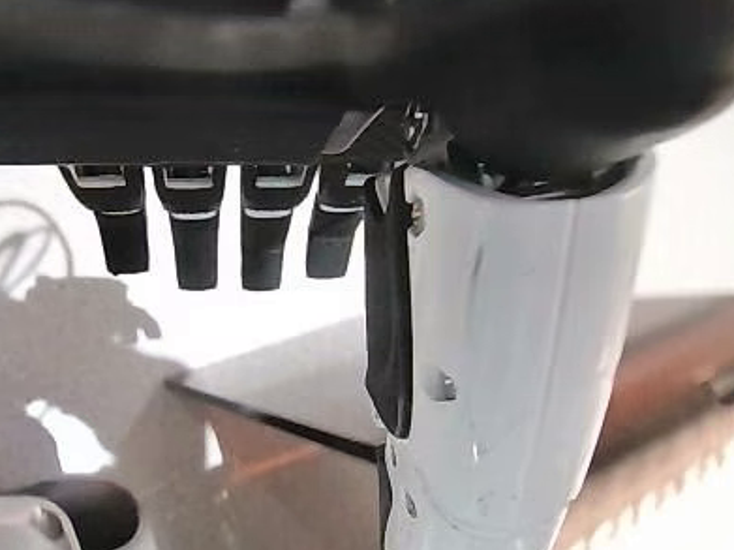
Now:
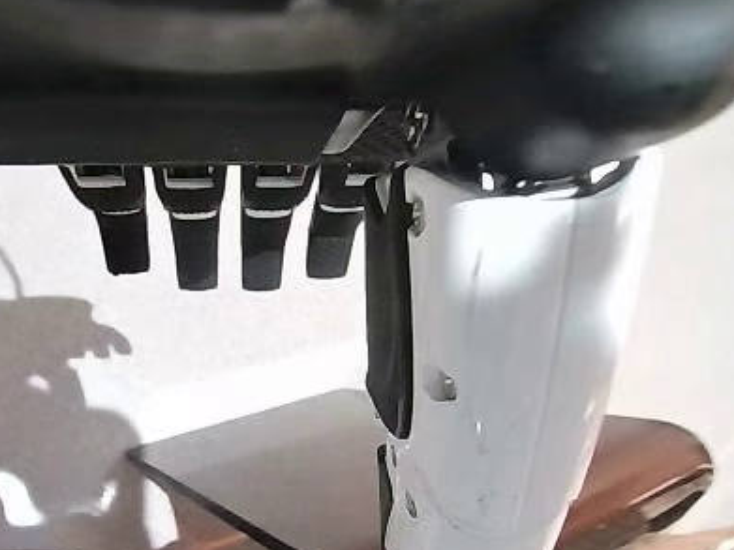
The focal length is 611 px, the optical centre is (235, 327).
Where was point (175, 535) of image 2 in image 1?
[221, 460]
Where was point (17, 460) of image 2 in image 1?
[61, 394]
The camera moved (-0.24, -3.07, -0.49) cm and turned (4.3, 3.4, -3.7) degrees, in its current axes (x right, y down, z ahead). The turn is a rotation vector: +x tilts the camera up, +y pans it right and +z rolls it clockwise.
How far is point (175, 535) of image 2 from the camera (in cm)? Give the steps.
Same point in image 1: (221, 460)
Lens distortion: small
Without the rotation = (221, 460) rotated by (-4.3, -3.4, 3.7) degrees = (174, 507)
Disparity in y = 507 − 535 = -28 px
Pixels from centre = 507 − 327 = 180 px
Depth = (focal length × move down − pixels from centre × move ahead) / disparity = (611 × (-3.07) − 180 × (-0.49)) / (-28) = (-1875.77 − (-88.2)) / (-28) = -1787.57 / (-28) = 63.8 cm
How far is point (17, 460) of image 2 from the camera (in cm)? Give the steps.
Same point in image 1: (61, 394)
Lens distortion: small
Without the rotation = (61, 394) rotated by (-4.3, -3.4, 3.7) degrees = (13, 430)
Disparity in y = 430 − 460 = -30 px
Pixels from centre = 430 − 327 = 103 px
Depth = (focal length × move down − pixels from centre × move ahead) / disparity = (611 × (-3.07) − 103 × (-0.49)) / (-30) = (-1875.77 − (-50.47)) / (-30) = -1825.3 / (-30) = 60.8 cm
